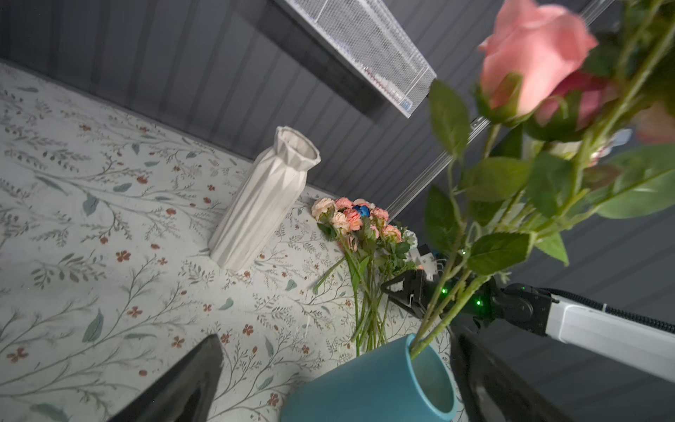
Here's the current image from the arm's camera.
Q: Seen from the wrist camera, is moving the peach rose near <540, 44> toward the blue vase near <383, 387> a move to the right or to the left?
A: left
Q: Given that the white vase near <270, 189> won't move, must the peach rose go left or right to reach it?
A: left
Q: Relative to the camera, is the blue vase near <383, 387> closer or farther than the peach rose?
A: farther
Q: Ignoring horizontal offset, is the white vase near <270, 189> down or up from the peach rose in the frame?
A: down
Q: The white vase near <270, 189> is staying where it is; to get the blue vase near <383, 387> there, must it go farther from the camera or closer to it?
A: farther
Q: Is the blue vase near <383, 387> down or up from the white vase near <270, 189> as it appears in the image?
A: down
